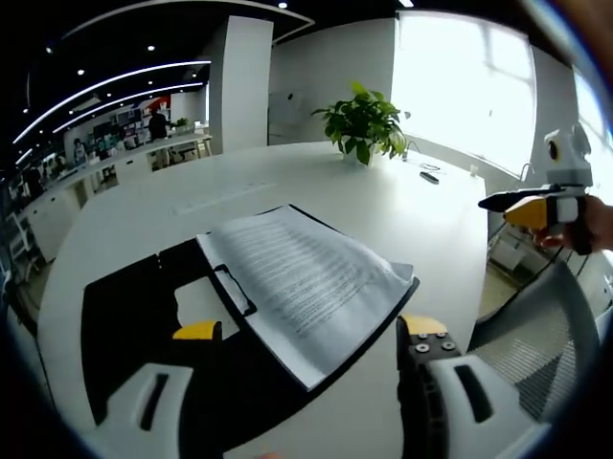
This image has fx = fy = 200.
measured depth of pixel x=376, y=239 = 35.9 cm.
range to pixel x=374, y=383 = 14.7 cm.
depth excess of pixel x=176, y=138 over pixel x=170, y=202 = 169.7 cm.
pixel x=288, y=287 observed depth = 24.3 cm.
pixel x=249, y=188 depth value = 53.6 cm.
